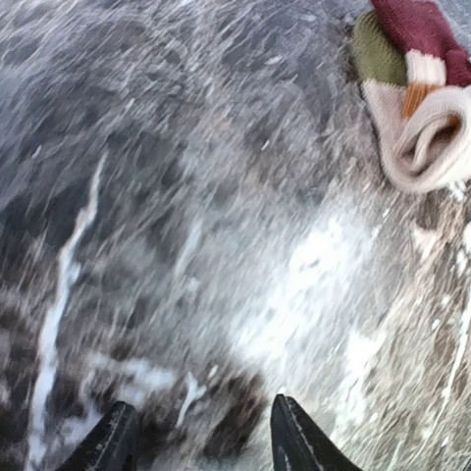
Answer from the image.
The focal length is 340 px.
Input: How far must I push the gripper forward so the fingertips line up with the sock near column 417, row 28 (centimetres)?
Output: 6.8 centimetres
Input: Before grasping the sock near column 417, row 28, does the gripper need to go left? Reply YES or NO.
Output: NO
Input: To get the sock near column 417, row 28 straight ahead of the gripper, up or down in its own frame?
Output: up
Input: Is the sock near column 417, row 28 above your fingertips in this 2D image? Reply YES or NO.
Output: YES
